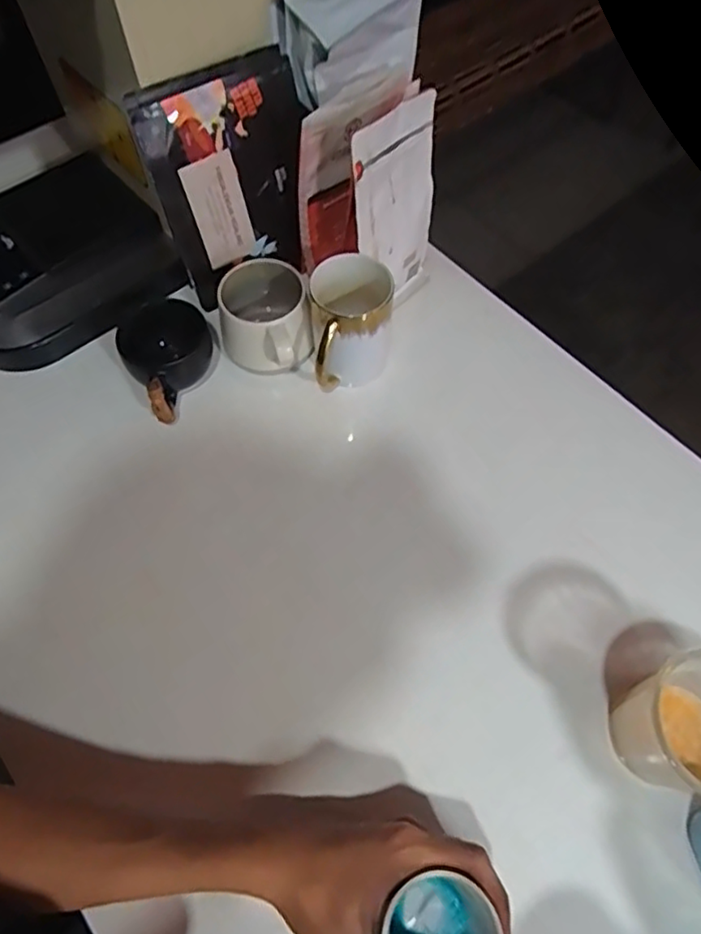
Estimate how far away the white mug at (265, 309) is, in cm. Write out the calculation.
Edges: (265, 258), (265, 374)
Actual size ≈ 10.8 cm
Apparent size = 374 - 258 = 116 px
Focal length ≈ 600 px
Depth = focal length × actual size / apparent size = 600 × 10.8 / 116 = 55.9 cm
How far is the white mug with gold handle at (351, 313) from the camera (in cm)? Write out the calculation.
Edges: (348, 253), (359, 386)
Actual size ≈ 12.2 cm
Apparent size = √((359 - 348)² + (386 - 253)²) = 133 px
Depth = focal length × actual size / apparent size = 600 × 12.2 / 133 = 55.0 cm
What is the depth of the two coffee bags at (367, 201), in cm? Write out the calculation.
Edges: (407, 82), (401, 301)
Actual size ≈ 20.2 cm
Apparent size = √((407 - 401)² + (301 - 82)²) = 219 px
Depth = focal length × actual size / apparent size = 600 × 20.2 / 219 = 55.3 cm
